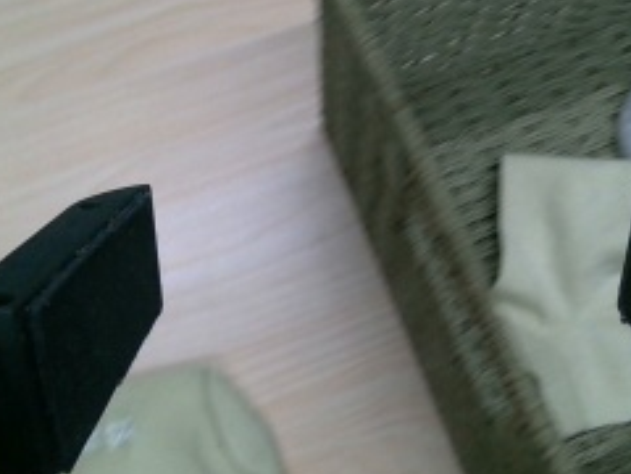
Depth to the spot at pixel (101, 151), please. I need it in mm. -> Around 309 mm.
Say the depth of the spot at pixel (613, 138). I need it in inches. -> Around 11.9 in.
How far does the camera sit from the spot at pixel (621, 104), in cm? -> Around 30.7 cm.
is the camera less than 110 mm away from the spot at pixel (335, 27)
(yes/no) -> No.
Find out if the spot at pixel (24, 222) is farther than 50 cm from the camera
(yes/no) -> No.
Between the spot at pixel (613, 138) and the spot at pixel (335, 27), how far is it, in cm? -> Around 18.4 cm.
